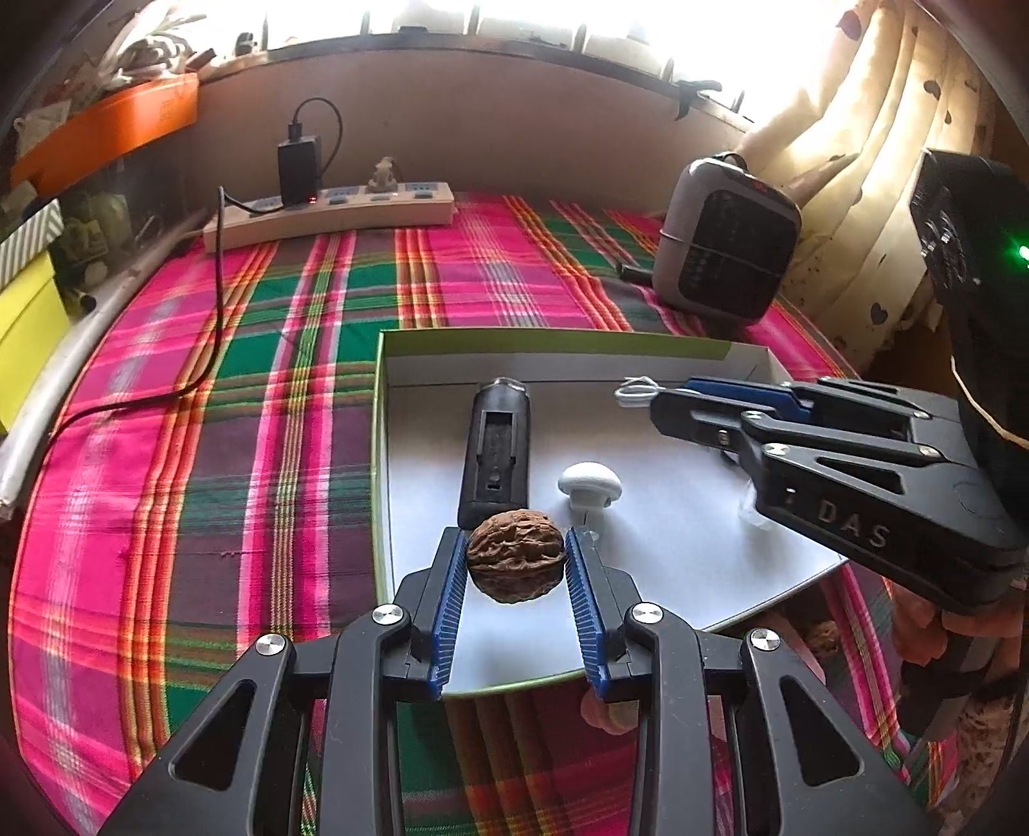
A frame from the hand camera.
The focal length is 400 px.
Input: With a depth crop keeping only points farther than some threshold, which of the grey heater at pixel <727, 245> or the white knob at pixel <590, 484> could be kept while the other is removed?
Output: the grey heater
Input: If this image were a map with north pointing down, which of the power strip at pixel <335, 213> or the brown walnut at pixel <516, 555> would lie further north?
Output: the brown walnut
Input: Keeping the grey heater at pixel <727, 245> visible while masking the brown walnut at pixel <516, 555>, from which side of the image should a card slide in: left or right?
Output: left
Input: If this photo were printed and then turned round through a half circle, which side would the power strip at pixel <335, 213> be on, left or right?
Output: right
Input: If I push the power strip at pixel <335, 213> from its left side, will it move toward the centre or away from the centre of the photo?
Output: toward the centre
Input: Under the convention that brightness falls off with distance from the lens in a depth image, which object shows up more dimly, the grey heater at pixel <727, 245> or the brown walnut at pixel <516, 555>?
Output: the grey heater
